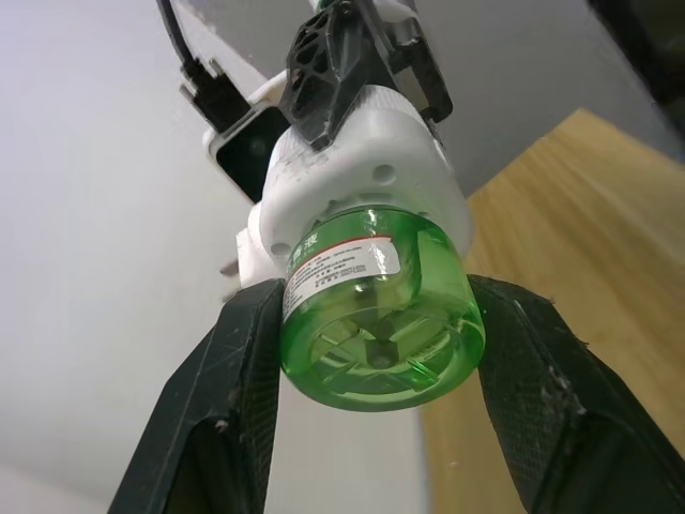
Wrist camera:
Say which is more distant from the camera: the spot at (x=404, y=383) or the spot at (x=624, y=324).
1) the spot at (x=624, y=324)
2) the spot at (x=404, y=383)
1

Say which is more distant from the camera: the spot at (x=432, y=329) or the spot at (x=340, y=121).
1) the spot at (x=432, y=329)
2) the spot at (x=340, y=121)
2

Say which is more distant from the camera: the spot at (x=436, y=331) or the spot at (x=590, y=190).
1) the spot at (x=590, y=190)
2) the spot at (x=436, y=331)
1

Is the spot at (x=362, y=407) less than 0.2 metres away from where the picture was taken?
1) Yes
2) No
1

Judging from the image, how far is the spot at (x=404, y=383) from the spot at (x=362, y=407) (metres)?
0.012 metres.

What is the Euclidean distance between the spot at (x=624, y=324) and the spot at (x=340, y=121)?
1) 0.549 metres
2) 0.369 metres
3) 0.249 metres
2

